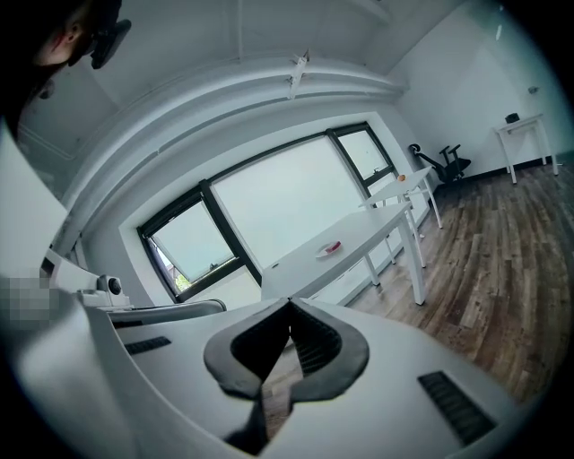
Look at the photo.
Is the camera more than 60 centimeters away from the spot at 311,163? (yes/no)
Yes.

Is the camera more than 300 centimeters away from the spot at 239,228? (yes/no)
No.

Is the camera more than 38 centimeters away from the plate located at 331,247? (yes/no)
Yes.

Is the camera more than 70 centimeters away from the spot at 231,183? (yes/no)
Yes.

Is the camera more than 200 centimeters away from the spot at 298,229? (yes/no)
No.

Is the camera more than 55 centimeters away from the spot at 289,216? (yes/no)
Yes.

